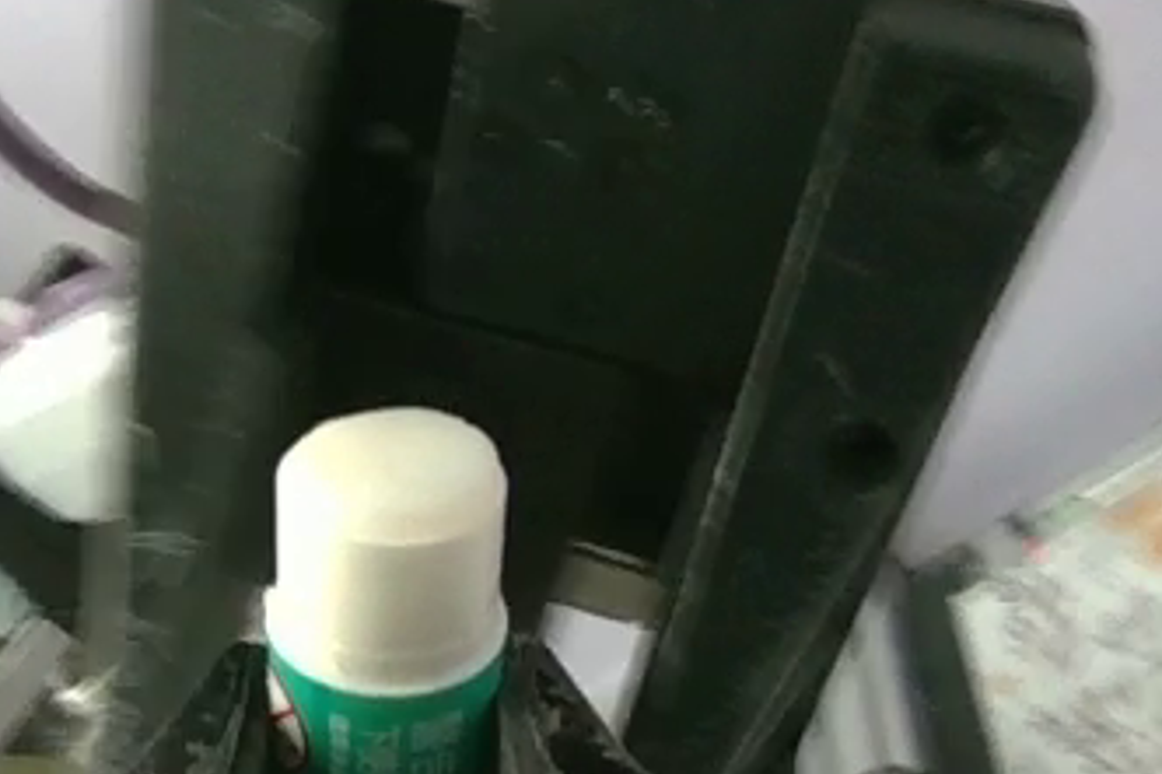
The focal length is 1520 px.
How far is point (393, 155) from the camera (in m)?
0.165
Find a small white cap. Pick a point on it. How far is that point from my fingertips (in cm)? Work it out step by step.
Where the fingertips would meet: pixel (384, 655), depth ≈ 14.9 cm
Small white cap: pixel (383, 607), depth ≈ 11.3 cm
Ahead = object depth − fingertip depth = 11.3 − 14.9 = -3.6 cm
Right of the fingertips ≈ 0.0 cm
Down from the fingertips ≈ -0.8 cm
Straight-line distance = √(ahead² + right² + down²) = √((-3.6)² + 0.0² + (-0.8)²) = 3.7 cm
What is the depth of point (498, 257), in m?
0.165
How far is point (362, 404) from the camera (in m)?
0.174
